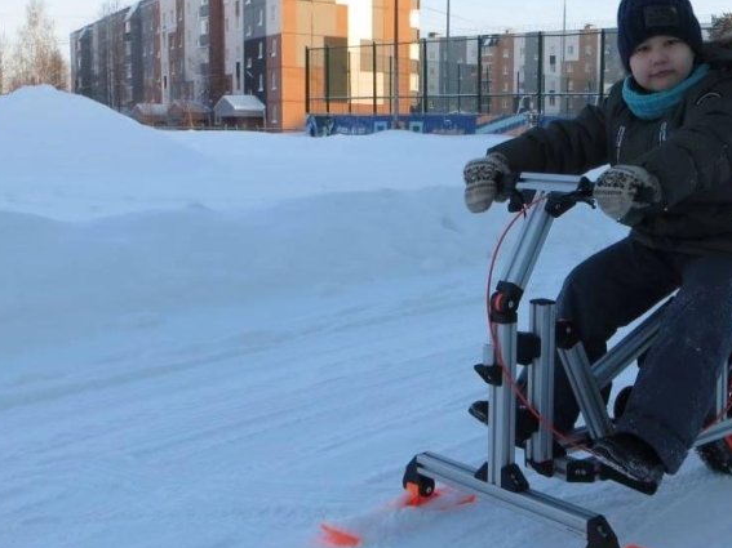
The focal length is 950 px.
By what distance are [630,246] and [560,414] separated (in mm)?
635

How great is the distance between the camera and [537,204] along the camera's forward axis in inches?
106

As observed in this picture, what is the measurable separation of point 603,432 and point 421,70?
1009 inches

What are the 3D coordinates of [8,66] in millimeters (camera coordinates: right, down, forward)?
(-19578, -11406, 53439)

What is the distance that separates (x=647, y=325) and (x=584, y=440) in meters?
0.45

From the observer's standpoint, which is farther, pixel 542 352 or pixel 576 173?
pixel 576 173

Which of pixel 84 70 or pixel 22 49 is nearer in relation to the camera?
pixel 22 49

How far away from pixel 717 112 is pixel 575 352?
31.8 inches

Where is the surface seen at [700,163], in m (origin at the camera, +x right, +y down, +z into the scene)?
(0.90, -0.30, 2.52)

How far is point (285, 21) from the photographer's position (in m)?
57.9

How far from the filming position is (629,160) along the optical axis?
9.79 ft

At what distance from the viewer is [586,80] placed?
24898mm

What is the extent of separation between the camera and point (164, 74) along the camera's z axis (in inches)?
2853

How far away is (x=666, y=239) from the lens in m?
2.99

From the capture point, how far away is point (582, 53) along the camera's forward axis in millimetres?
24687

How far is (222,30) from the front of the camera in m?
65.3

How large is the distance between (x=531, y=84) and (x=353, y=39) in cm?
3758

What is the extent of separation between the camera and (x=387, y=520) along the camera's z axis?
2901 mm

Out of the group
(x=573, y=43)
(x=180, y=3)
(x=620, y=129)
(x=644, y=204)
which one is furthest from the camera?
(x=180, y=3)

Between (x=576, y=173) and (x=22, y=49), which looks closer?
(x=576, y=173)

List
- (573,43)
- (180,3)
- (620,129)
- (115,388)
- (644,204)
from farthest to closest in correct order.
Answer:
(180,3)
(573,43)
(115,388)
(620,129)
(644,204)

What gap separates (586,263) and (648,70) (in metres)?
0.67

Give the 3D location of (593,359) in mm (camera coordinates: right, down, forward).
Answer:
(747, 280, 3094)
